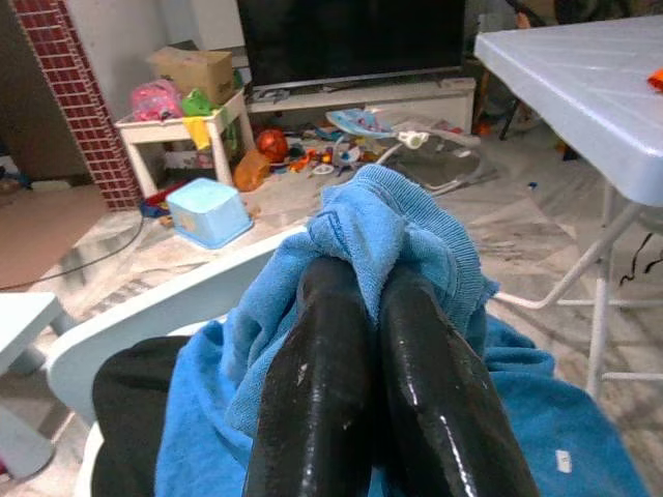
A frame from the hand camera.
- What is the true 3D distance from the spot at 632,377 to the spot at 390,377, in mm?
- 1056 mm
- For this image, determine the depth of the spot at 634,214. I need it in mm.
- 712 mm
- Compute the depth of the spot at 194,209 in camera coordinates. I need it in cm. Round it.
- 151 cm
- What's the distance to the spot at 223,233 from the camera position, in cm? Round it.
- 156 cm
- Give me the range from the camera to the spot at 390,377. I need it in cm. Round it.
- 6 cm
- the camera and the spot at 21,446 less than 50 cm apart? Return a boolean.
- false
